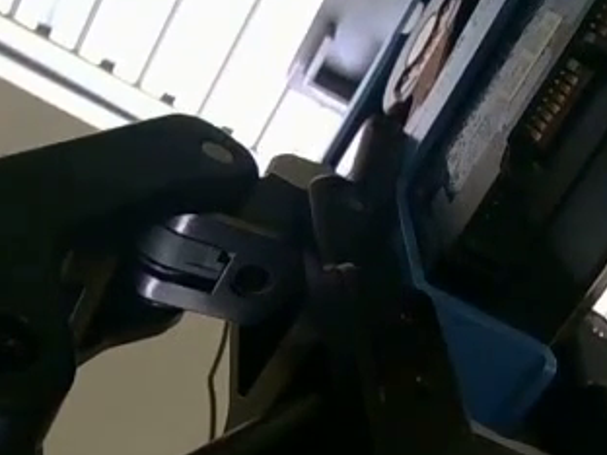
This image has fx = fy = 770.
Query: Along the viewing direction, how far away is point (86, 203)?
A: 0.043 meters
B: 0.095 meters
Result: B: 0.095 meters
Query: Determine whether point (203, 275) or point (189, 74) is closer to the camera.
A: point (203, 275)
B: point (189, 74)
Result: A: point (203, 275)
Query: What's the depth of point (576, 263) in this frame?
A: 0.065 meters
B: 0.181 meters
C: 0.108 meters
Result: C: 0.108 meters
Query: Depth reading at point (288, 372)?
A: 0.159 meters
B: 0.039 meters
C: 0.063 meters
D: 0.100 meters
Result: D: 0.100 meters
